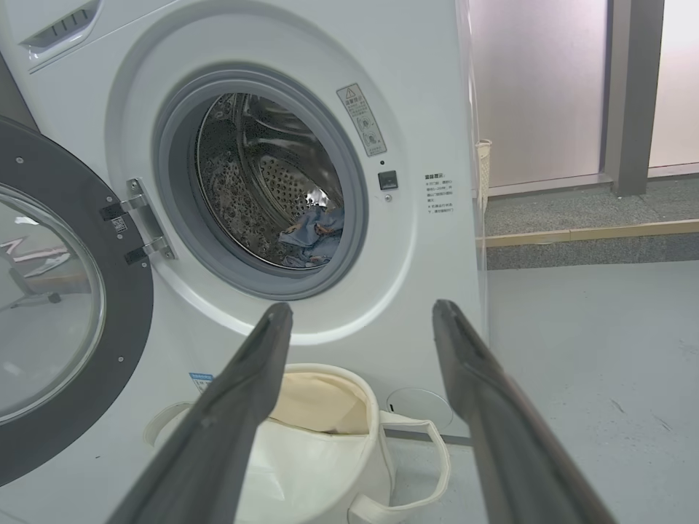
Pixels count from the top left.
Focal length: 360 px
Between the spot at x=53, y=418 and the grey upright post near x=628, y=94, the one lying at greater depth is the grey upright post near x=628, y=94.
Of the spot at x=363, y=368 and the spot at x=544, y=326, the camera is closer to the spot at x=363, y=368.
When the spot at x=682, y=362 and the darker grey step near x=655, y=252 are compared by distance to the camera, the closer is the spot at x=682, y=362.
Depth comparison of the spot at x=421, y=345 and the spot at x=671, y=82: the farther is the spot at x=671, y=82.
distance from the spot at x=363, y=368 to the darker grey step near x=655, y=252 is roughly 92.2 cm
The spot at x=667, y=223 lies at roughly 90.6 cm from the camera.
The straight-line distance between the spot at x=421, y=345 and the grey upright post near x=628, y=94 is 103.8 cm.
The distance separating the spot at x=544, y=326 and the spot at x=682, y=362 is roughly 26.4 cm.
